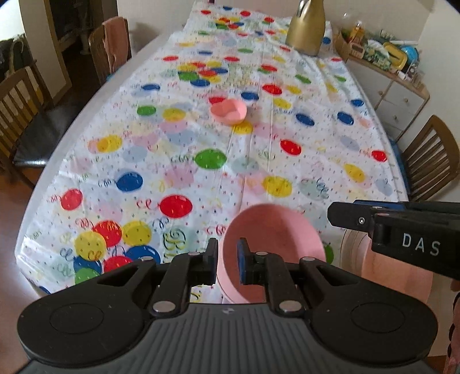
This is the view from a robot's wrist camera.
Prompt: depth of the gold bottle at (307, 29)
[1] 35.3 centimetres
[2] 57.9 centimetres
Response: 2

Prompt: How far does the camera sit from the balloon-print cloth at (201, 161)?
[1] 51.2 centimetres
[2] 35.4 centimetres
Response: 2

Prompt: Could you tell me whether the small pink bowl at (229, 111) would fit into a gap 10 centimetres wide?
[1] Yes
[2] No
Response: 1

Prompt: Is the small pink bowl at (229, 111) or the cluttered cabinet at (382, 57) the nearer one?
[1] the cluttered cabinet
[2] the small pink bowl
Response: 2

